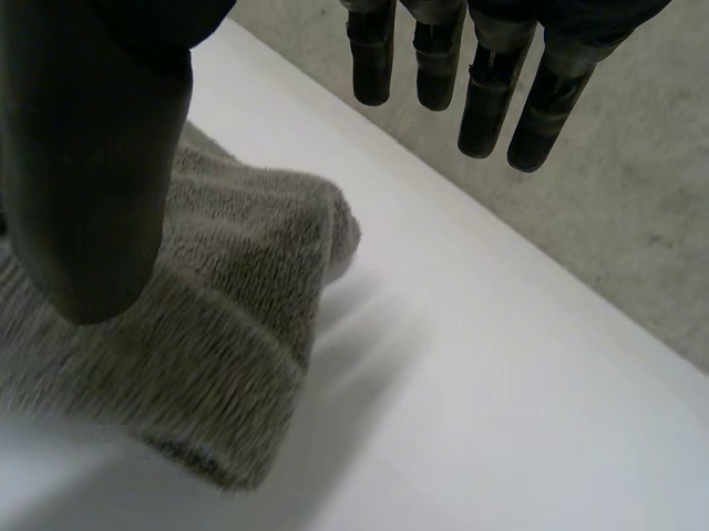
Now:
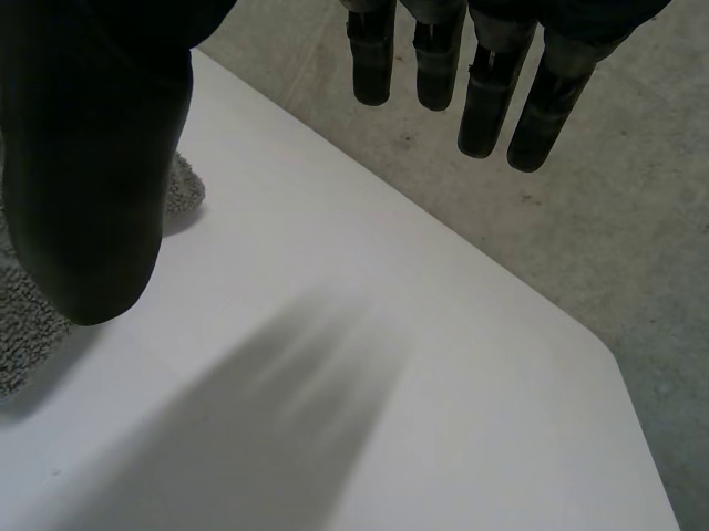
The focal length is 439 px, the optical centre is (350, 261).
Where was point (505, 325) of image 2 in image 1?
[643, 383]
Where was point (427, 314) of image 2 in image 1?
[569, 370]
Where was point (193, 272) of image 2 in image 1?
[356, 323]
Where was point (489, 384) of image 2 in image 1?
[648, 458]
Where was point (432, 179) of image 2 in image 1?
[545, 213]
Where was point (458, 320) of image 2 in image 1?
[598, 376]
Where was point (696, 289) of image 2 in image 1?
out of view
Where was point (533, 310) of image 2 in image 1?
[663, 363]
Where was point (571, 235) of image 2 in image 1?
[707, 281]
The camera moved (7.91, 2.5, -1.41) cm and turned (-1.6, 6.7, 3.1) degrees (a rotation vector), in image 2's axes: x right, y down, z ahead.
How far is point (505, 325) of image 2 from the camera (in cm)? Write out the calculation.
Same point in image 1: (643, 383)
Lens distortion: small
Corrected for the turn = (643, 383) rotated by (1.6, -6.7, -3.1) degrees = (578, 349)
Disparity in x = 578 - 505 = 73 px
Pixels from centre = 578 - 350 = 228 px
Depth = (focal length * move right - pixels from centre * move ahead) / disparity = (439 * 7.91 - 228 * (-1.41)) / 73 = (3472.49 - (-321.48)) / 73 = 3793.97 / 73 = 52.0 cm
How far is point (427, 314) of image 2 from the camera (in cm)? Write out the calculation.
Same point in image 1: (569, 370)
Lens distortion: small
Corrected for the turn = (569, 370) rotated by (1.6, -6.7, -3.1) degrees = (512, 342)
Disparity in x = 512 - 427 = 85 px
Pixels from centre = 512 - 350 = 162 px
Depth = (focal length * move right - pixels from centre * move ahead) / disparity = (439 * 7.91 - 162 * (-1.41)) / 85 = (3472.49 - (-228.42)) / 85 = 3700.91 / 85 = 43.5 cm
